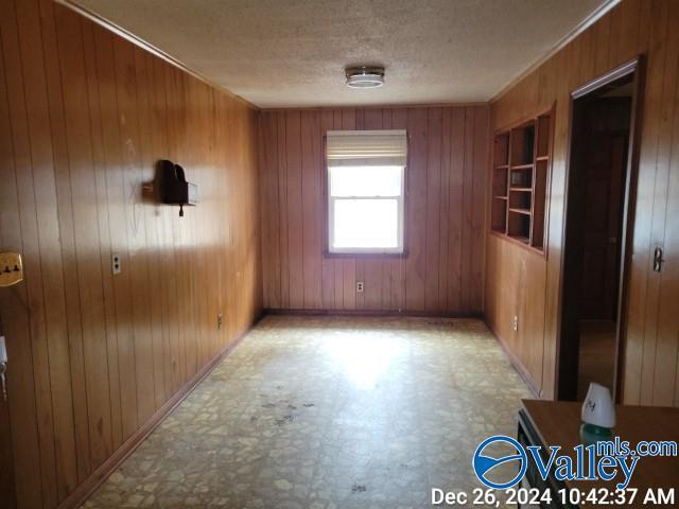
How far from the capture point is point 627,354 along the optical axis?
2.24 meters

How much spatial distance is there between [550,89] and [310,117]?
2809 millimetres

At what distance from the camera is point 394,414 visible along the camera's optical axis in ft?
10.7

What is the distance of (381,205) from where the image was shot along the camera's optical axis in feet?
18.4

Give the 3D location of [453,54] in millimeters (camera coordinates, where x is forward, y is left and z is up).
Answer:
(3322, -757, 1327)

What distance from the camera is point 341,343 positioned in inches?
188

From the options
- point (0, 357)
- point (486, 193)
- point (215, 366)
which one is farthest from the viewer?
point (486, 193)

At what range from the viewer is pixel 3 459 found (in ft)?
6.22

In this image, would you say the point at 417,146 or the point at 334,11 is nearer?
the point at 334,11

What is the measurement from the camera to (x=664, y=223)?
1.95m

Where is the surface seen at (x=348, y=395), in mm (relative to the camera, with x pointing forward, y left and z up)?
(3566, -64, -1001)

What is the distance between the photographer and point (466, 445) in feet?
9.34

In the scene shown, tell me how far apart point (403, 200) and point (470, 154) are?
2.85 ft

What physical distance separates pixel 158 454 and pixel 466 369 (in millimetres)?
2399

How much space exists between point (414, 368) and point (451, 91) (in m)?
2.54

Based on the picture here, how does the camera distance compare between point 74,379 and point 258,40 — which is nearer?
point 74,379

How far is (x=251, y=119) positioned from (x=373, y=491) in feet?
13.2

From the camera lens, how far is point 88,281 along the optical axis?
2.43 m

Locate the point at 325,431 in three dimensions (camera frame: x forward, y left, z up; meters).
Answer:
(3.03, 0.09, -1.07)

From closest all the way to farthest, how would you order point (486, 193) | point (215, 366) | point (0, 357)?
point (0, 357)
point (215, 366)
point (486, 193)

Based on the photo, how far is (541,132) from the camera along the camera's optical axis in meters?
3.61

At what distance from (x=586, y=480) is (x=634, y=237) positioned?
130 cm

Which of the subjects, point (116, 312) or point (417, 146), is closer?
point (116, 312)
